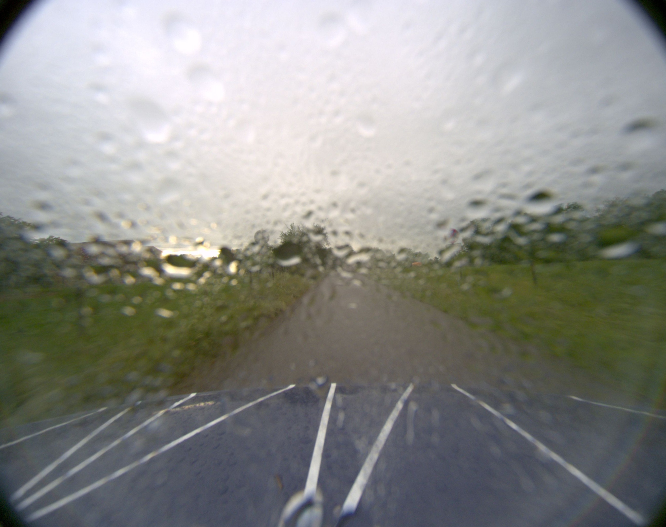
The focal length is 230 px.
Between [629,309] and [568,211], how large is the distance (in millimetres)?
91252

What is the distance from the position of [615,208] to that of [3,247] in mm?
116531

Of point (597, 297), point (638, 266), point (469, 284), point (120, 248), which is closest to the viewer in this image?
point (597, 297)

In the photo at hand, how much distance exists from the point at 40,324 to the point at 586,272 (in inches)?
846

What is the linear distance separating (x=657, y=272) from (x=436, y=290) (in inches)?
321

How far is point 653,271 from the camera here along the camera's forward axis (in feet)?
31.5

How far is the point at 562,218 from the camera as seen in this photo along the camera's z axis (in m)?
69.7

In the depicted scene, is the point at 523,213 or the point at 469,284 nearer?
the point at 469,284

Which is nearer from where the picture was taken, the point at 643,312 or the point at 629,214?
the point at 643,312

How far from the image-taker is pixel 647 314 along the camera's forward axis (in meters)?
4.47

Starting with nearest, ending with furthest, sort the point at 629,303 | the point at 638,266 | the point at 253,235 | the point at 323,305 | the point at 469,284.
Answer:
the point at 629,303 → the point at 253,235 → the point at 323,305 → the point at 469,284 → the point at 638,266

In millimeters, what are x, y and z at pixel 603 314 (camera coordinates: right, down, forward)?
(5816, 1033, 5059)

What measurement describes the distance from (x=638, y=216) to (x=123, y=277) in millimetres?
112226

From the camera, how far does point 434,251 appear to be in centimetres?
947

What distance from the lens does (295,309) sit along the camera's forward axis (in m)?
9.27

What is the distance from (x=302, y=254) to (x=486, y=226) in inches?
3047

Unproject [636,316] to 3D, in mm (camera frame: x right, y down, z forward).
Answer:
(5683, 940, 4404)

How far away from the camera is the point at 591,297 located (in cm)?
570

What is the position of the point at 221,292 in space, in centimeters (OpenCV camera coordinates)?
(-607, 140, 1263)

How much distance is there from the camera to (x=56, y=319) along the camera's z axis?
24.2ft

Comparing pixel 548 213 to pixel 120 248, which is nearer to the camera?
pixel 120 248

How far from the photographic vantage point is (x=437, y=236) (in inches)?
370

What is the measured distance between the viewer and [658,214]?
52.5 metres
